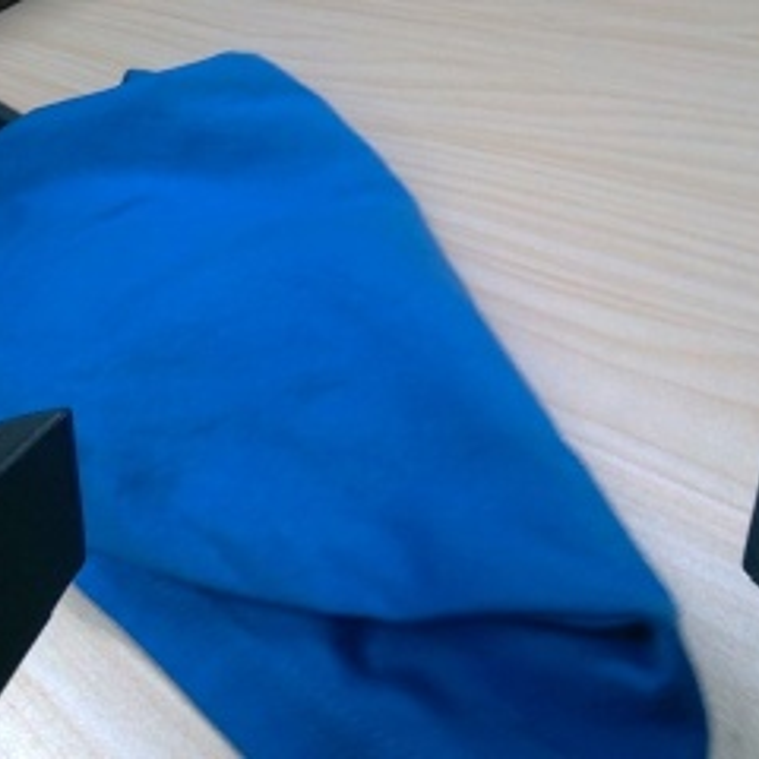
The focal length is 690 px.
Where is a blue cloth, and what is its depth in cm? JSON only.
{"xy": [371, 570], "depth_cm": 14.2}
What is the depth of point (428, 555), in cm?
14.1
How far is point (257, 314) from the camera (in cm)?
20.0
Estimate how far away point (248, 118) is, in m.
0.247
